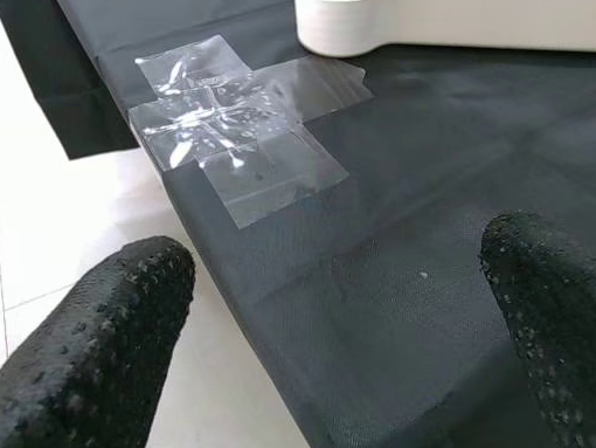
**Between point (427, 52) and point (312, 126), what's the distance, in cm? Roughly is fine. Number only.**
10

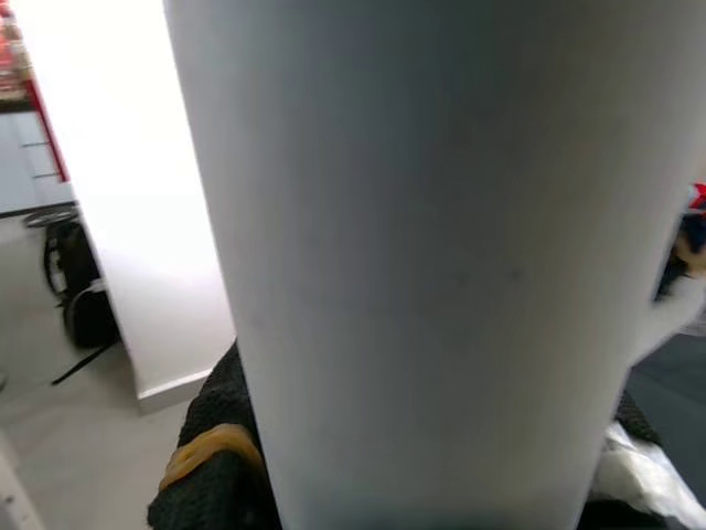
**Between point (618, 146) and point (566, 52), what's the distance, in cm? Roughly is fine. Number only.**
1

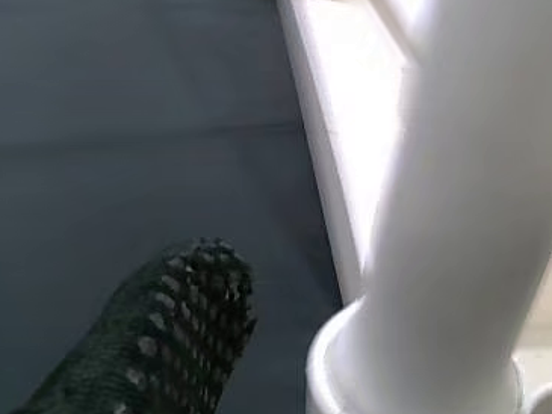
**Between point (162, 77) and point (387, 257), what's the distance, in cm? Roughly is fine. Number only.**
26

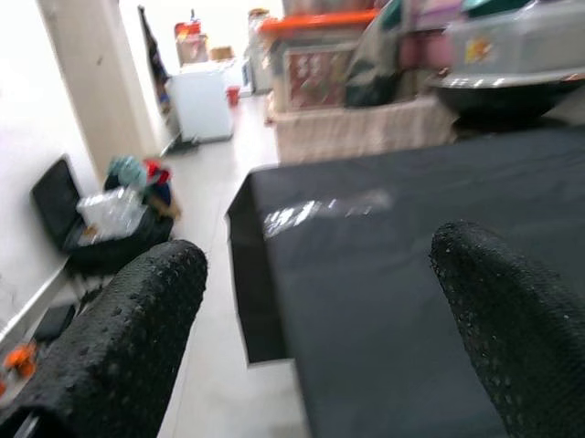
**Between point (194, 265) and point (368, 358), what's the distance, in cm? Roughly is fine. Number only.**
21

